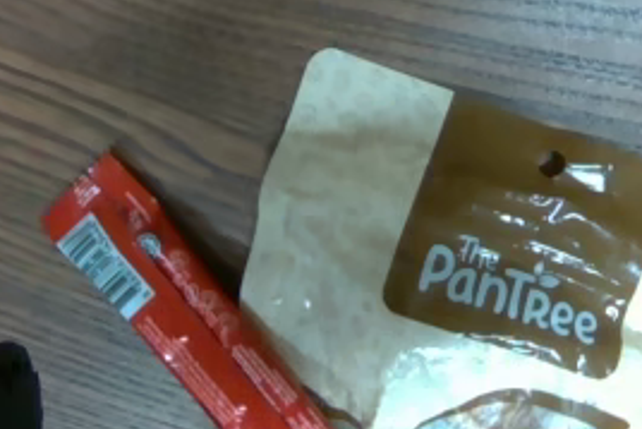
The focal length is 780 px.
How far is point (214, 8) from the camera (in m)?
0.230
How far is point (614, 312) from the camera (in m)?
0.224
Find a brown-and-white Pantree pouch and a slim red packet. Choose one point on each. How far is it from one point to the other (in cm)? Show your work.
Brown-and-white Pantree pouch: pixel (499, 281), depth ≈ 22.0 cm
Slim red packet: pixel (111, 231), depth ≈ 23.2 cm
Offset in the image plane ≈ 11.6 cm
Depth offset = 23.2 − 22.0 = 1.2 cm
Total distance = √(offset in the image plane² + depth offset²) = √(11.6² + 1.2²) = 11.7 cm
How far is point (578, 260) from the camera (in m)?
0.223
